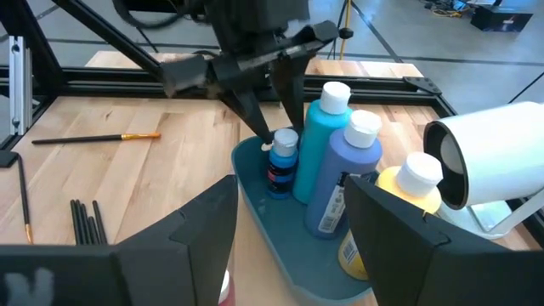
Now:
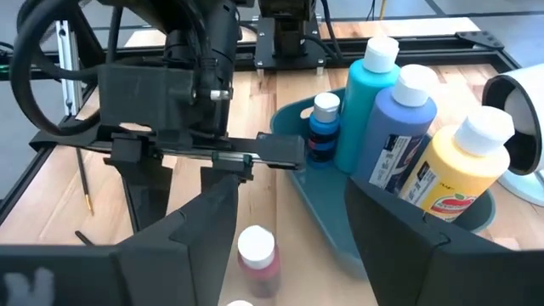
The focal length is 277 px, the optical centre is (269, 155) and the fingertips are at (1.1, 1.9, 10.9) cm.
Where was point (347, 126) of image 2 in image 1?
[304, 161]
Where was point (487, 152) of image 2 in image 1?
[422, 194]
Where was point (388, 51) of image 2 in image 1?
[341, 96]
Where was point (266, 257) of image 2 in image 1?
[223, 290]
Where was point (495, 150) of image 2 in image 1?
[428, 192]
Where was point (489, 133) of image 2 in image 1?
[423, 176]
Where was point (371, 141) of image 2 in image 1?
[326, 177]
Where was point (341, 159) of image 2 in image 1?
[299, 191]
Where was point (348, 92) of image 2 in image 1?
[305, 129]
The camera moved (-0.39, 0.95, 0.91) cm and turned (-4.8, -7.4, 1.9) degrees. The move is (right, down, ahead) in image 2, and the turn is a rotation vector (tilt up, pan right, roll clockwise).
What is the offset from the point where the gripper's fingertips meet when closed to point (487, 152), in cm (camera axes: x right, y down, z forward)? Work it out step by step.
In image 1: (422, 194)
Lens distortion: small, but there's too little parallax to triangulate reliably
Depth by eye ≈ 17.7 cm
Right of the camera ≈ 14.1 cm
Down from the camera ≈ -0.2 cm
Offset = (right, down, depth) - fingertips = (14.1, -0.2, 17.7) - (1.1, 1.9, 10.9) = (13.0, -2.1, 6.8) cm
Is that point where the fingertips would close? no
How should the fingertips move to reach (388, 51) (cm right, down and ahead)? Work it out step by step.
In image 1: (341, 96)
Lens distortion: small
Corrected for the turn = (341, 96) rotated by (4.8, 7.4, -1.9) degrees = (380, 65)
Shift in y = 65 - 51 = 14 px
Pixels from centre = 65 - 155 = -90 px
Depth = (focal length * move down - pixels from centre * move ahead) / shift = (277 * 0.95 - (-90) * 0.91) / 14 = (263.15 - (-81.9)) / 14 = 345.05 / 14 = 24.6 cm
Right of the camera = (x - centre x) * depth / focal length = (388 - 269) * 24.6 / 277 = 10.6 cm
Down from the camera = (y - centre y) * depth / focal length = (51 - 155) * 24.6 / 277 = -9.2 cm
Offset = (right, down, depth) - fingertips = (10.6, -9.2, 24.6) - (1.1, 1.9, 10.9) = (9.5, -11.1, 13.7) cm
Is that point where the fingertips would close? no
